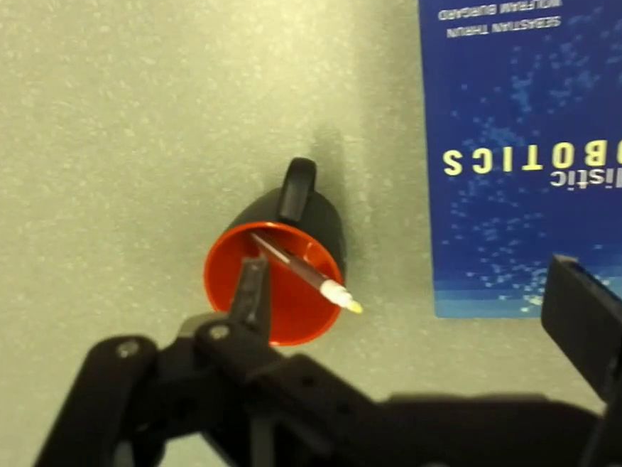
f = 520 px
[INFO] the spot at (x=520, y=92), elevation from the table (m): 0.036
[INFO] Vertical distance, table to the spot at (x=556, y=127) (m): 0.036
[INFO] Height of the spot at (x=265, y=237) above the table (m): 0.035
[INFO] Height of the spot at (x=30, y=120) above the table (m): 0.000
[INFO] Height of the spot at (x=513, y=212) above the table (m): 0.038
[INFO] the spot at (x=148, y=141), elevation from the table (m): 0.000
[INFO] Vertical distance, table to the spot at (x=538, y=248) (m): 0.038
